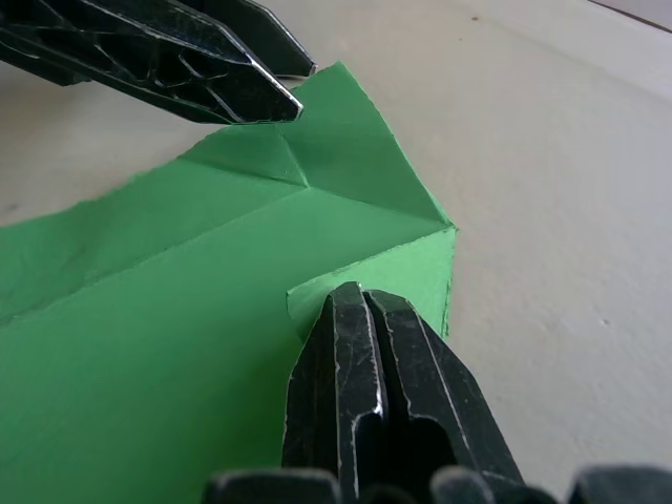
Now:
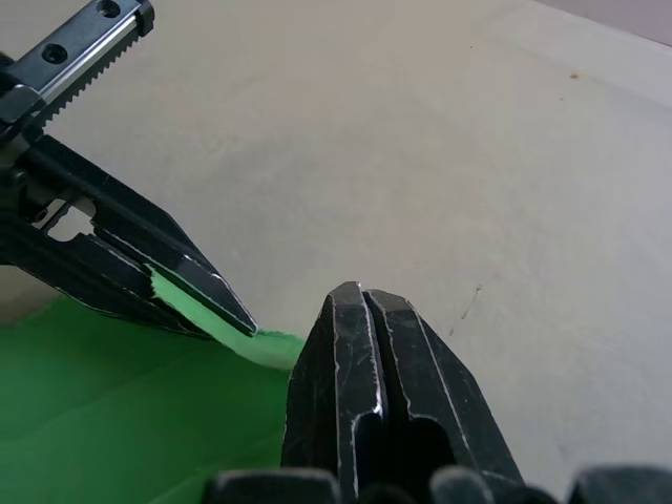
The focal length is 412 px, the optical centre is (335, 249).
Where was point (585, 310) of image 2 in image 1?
[467, 224]
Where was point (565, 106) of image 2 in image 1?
[471, 44]
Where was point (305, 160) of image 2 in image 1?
hidden
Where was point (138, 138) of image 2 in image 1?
hidden
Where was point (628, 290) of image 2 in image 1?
[508, 207]
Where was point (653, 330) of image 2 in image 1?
[526, 240]
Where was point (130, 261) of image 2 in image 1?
moved
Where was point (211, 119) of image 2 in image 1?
hidden
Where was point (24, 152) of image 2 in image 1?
out of view
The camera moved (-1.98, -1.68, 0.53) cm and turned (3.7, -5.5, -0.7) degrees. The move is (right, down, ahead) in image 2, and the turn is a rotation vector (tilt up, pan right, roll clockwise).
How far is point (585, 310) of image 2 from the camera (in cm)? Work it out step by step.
Match in image 1: (467, 224)
Lens distortion: small
Without the rotation = (467, 224) rotated by (-3.7, 5.5, 0.7) degrees = (512, 252)
Parallax in x = 512 - 585 = -73 px
Pixels from centre = 512 - 335 = 177 px
Depth = (focal length · move right - pixels from centre · move ahead) / parallax = (412 · (-1.98) - 177 · 0.53) / (-73) = (-815.76 - 93.81) / (-73) = -909.57 / (-73) = 12.5 cm
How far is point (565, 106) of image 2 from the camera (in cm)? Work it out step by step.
Match in image 1: (471, 44)
Lens distortion: small
Without the rotation = (471, 44) rotated by (-3.7, 5.5, 0.7) degrees = (514, 71)
Parallax in x = 514 - 565 = -51 px
Pixels from centre = 514 - 335 = 179 px
Depth = (focal length · move right - pixels from centre · move ahead) / parallax = (412 · (-1.98) - 179 · 0.53) / (-51) = (-815.76 - 94.87) / (-51) = -910.63 / (-51) = 17.9 cm
